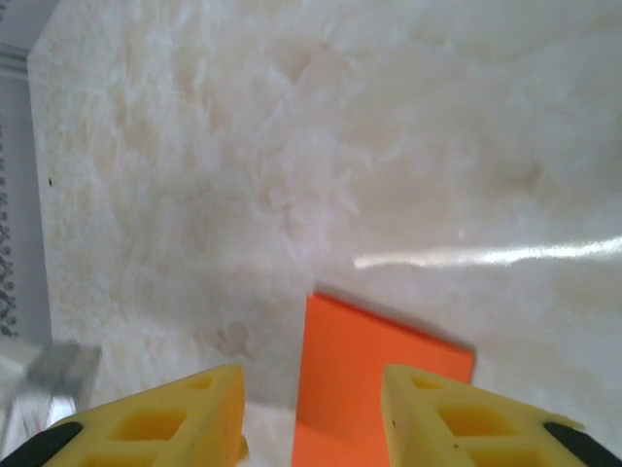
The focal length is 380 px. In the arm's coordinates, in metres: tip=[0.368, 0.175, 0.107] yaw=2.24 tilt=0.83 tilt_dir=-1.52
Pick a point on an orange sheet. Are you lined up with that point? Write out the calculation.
Orange sheet: pixel (348, 345)
Where the gripper would land, going straight down: (465, 315)
Error right in the image ≈ -0.065 m
Error up in the image ≈ -0.026 m
Image right, in the arm's axes = (cos(yaw), sin(yaw)) = (cos(2.24), sin(2.24)) = (-0.620, 0.784)
Image up, in the arm's axes = (-sin(yaw), cos(yaw)) = (-0.784, -0.620)
Move = error right × image right + error up × image up = -0.065 × (-0.620, 0.784) + (-0.026) × (-0.784, -0.620) = (0.061, -0.035) m
Target = tip + move = (0.368, 0.175) + (0.061, -0.035) = (0.429, 0.140) m
Distance to move = √(0.061² + (-0.035)²) = 0.070 m
Lined up (within 0.02 m)? 0.070 ≥ 0.02, so no
